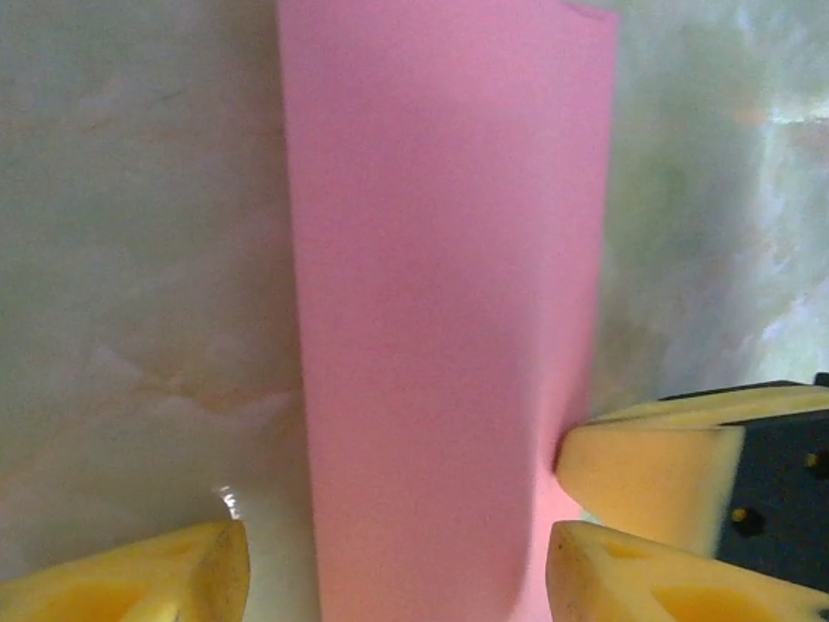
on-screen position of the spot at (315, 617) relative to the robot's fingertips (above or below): below
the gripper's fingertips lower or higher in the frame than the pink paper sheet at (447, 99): lower
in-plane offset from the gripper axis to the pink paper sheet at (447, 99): right 0.8 cm / up 5.9 cm
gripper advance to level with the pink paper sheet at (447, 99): 3.3 cm
